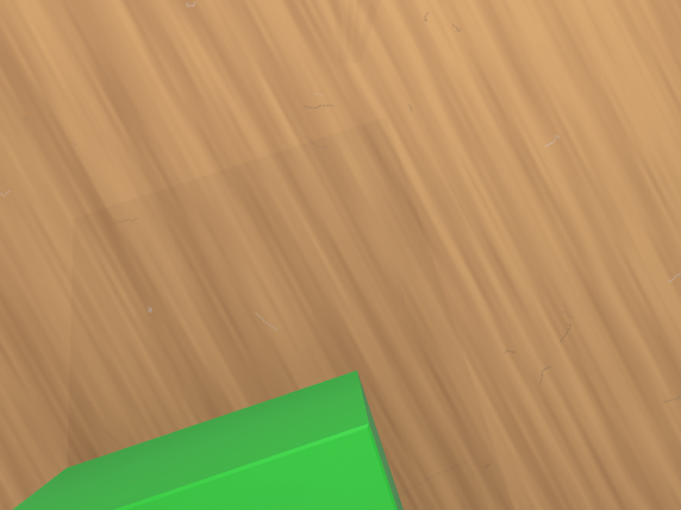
[INFO] point-to-point distance the surface at 675,403–the surface at 226,416: 17.6 cm
[INFO] lens-to-surface at 226,416 distance: 23.4 cm
[INFO] the surface at 63,316 → the surface at 642,491 length: 23.7 cm
[INFO] the surface at 130,216 distance from viewpoint: 24.1 cm
[INFO] the surface at 675,403 distance from viewpoint: 24.3 cm
[INFO] camera depth of the surface at 63,316: 24.0 cm
